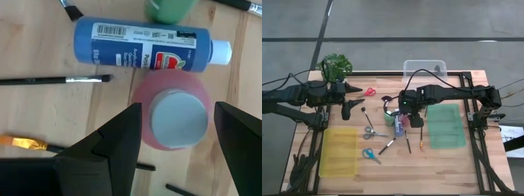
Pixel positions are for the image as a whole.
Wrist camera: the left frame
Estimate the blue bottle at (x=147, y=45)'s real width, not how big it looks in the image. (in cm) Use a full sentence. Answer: The width of the blue bottle at (x=147, y=45) is 4.4cm.
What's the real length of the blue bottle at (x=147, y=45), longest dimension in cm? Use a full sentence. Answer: The length of the blue bottle at (x=147, y=45) is about 16.3cm.
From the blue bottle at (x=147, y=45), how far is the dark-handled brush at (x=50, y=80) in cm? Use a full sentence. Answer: The segment joining the blue bottle at (x=147, y=45) and the dark-handled brush at (x=50, y=80) has a length of 12.4cm.
